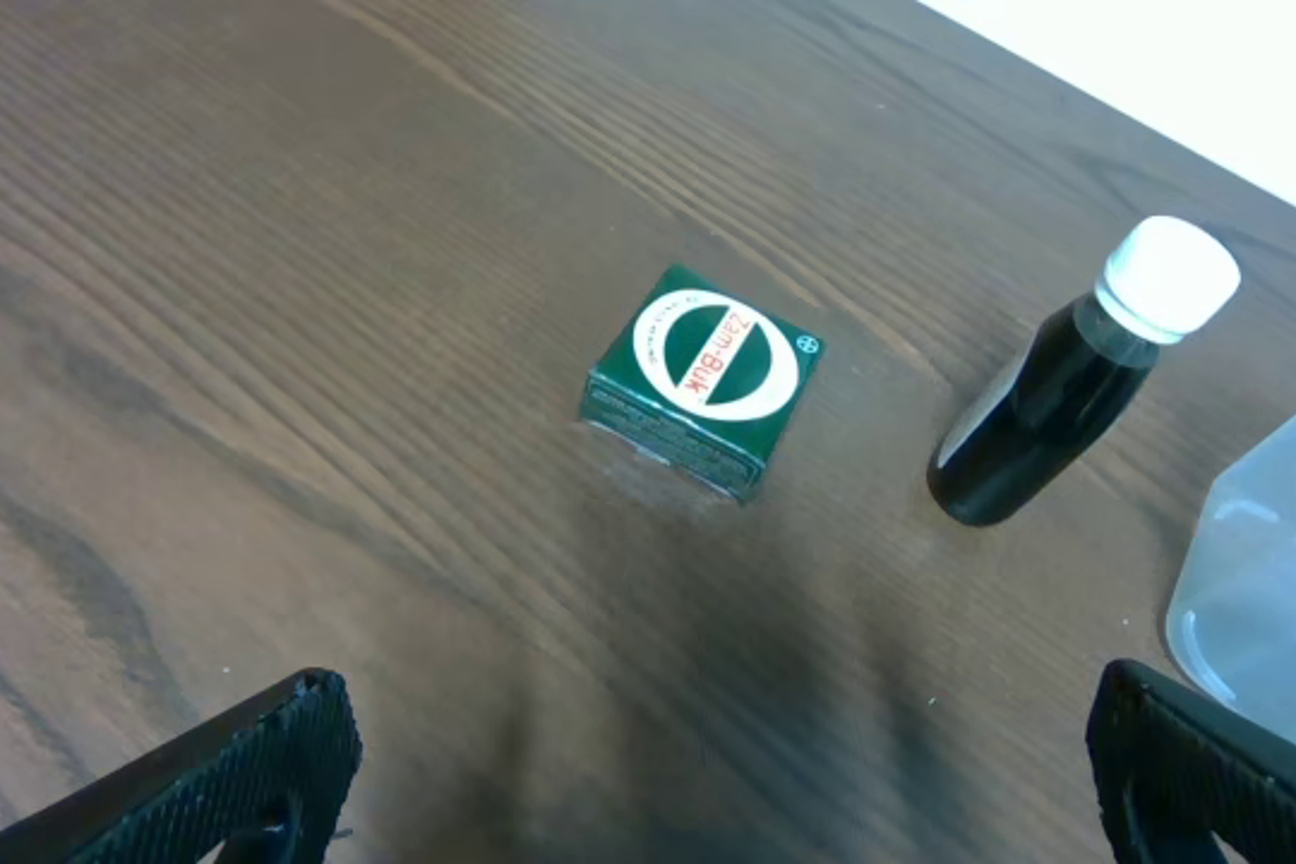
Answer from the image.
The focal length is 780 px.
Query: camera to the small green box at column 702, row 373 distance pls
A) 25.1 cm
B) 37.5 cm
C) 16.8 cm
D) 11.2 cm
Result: A
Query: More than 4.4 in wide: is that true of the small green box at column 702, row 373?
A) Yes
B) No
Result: B
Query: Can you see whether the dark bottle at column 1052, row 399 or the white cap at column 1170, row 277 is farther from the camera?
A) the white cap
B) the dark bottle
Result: B
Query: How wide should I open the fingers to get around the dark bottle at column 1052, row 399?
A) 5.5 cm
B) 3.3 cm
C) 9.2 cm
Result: B
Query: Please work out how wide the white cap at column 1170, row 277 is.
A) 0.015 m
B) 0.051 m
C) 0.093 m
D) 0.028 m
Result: D
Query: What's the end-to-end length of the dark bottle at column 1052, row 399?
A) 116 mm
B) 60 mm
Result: A
